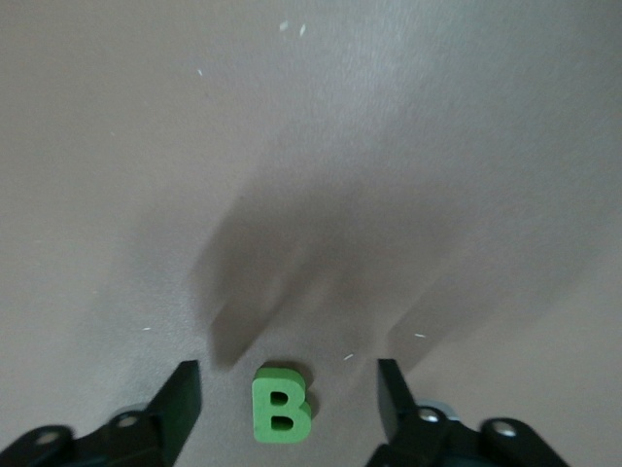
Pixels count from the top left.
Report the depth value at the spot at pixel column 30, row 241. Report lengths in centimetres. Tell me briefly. Maybe 16.0 cm.
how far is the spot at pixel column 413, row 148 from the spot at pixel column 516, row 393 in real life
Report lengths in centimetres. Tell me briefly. I'd say 11.4 cm.
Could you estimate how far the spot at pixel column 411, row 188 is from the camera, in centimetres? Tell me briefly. Estimated at 14.8 cm.
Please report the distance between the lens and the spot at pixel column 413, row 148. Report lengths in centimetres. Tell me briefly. 14.5 cm, roughly.
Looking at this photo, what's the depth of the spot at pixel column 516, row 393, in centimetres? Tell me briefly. About 16.1 cm from the camera.
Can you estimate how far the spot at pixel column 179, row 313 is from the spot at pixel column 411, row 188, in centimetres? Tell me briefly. Just about 11.1 cm.
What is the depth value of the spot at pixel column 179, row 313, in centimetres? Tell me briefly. The depth is 16.2 cm.
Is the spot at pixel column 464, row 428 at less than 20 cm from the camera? yep
